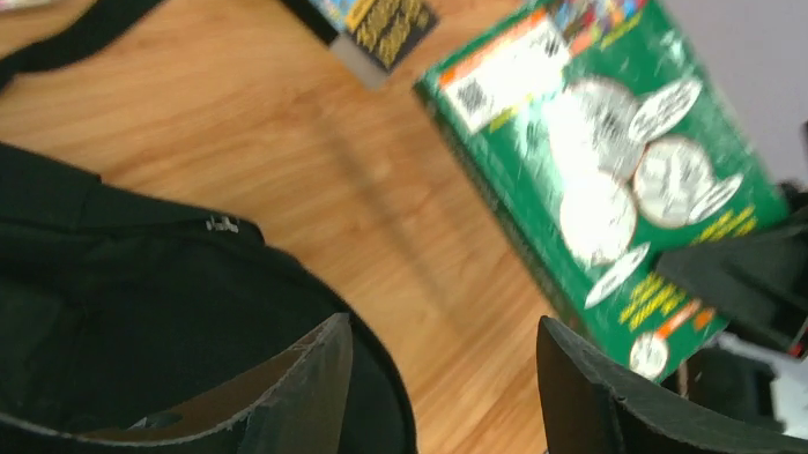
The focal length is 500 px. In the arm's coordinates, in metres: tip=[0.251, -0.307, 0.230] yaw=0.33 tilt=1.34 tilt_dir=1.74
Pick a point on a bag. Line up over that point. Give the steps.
Bag: pixel (127, 299)
Going straight down, the gripper lands at: (243, 404)
Gap right in the image ~ -0.077 m
Gap up in the image ~ 0.036 m
Image right, in the arm's axes = (cos(yaw), sin(yaw)) = (cos(0.33), sin(0.33)) = (0.946, 0.324)
Image up, in the arm's axes = (-sin(yaw), cos(yaw)) = (-0.324, 0.946)
Move = gap right * image right + gap up * image up = -0.077 * (0.946, 0.324) + 0.036 * (-0.324, 0.946) = (-0.085, 0.009) m
Goal = tip + move = (0.251, -0.307) + (-0.085, 0.009) = (0.166, -0.298) m
Length of the move = sqrt((-0.085)**2 + 0.009**2) = 0.085 m
Lined up already (within 0.02 m)? 0.085 >= 0.02, so no
